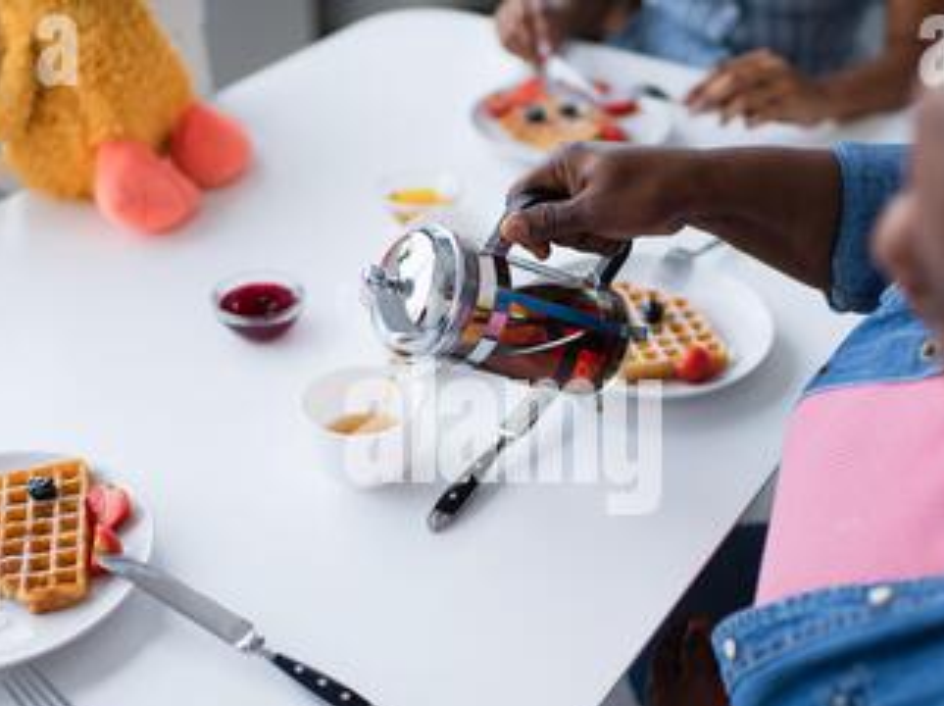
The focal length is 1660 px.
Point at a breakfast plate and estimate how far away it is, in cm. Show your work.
Pixel: (716, 313)
Edge pixels: (566, 266), (769, 357)
Span in the image = √((769 - 566)² + (357 - 266)²) = 222 px
Actual span ≈ 17.7 cm
Distance = focal length · actual span / span in the image = 1660 · 17.7 / 222 = 132.4 cm
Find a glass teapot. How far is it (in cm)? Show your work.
Pixel: (501, 307)
Edge pixels: (366, 277), (639, 336)
Span in the image = √((639 - 366)² + (336 - 277)²) = 279 px
Actual span ≈ 18.5 cm
Distance = focal length · actual span / span in the image = 1660 · 18.5 / 279 = 110.1 cm
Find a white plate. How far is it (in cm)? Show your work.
Pixel: (524, 154)
Edge pixels: (480, 136), (671, 122)
Span in the image = √((671 - 480)² + (136 - 122)²) = 192 px
Actual span ≈ 18.1 cm
Distance = focal length · actual span / span in the image = 1660 · 18.1 / 192 = 156.5 cm
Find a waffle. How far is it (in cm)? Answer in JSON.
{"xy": [13, 533], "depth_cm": 109.9}
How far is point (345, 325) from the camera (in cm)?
131.9
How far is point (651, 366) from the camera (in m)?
1.244
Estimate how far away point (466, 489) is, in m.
1.163
